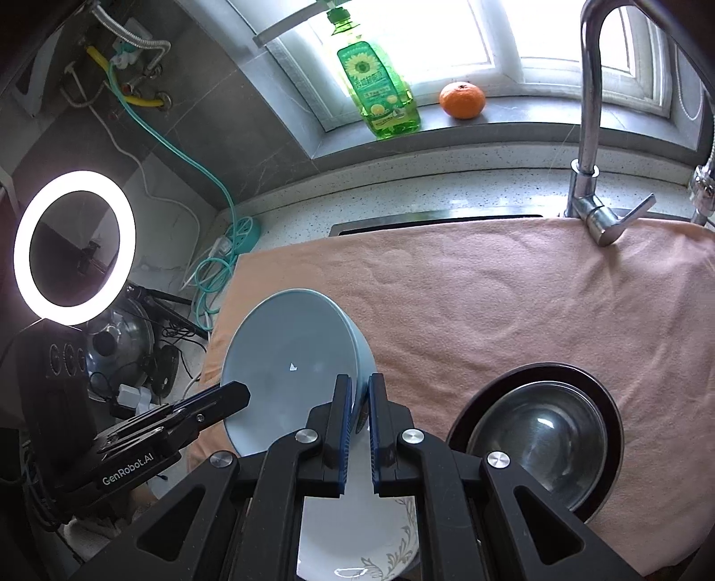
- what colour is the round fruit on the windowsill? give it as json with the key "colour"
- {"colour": "orange"}
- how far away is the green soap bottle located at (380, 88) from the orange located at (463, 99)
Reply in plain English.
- The distance of the orange located at (463, 99) from the green soap bottle located at (380, 88) is about 126 millimetres.
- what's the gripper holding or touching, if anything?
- it's gripping the edge of a light blue dish.
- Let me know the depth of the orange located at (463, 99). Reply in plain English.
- Relative to the camera, the orange located at (463, 99) sits at a depth of 306 millimetres.
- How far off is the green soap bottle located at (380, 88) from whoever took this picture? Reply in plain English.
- The green soap bottle located at (380, 88) appears at a camera distance of 310 millimetres.
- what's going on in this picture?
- a black robot gripper is holding a light blue dish over a cloth-covered area by a kitchen sink, with a white plate, a dark metal bowl, a soap bottle and an orange fruit nearby.
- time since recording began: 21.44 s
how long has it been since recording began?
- 21.44 s
